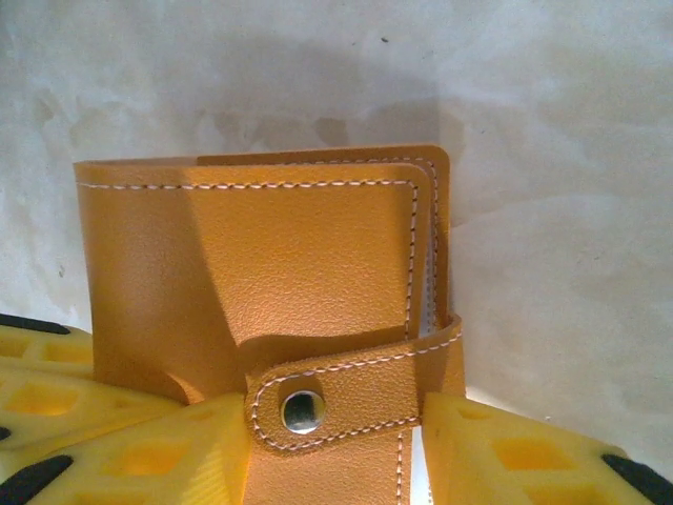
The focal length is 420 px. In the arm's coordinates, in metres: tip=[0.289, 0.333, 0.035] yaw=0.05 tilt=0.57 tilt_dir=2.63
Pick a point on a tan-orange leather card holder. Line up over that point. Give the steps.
Tan-orange leather card holder: at (274, 276)
Going straight down, the gripper lands at: (339, 413)
Error right in the image ≈ -0.006 m
Error up in the image ≈ 0.033 m
Image right, in the arm's axes = (cos(yaw), sin(yaw)) = (cos(0.05), sin(0.05)) = (0.999, 0.050)
Image up, in the arm's axes = (-sin(yaw), cos(yaw)) = (-0.050, 0.999)
Move = error right · image right + error up · image up = -0.006 · (0.999, 0.050) + 0.033 · (-0.050, 0.999) = (-0.008, 0.033) m
New position = tip + move = (0.289, 0.333) + (-0.008, 0.033) = (0.281, 0.366) m
Length of the move = √((-0.008)² + 0.033²) = 0.034 m
Lined up before the move (within 0.02 m)? 0.034 ≥ 0.02, so no
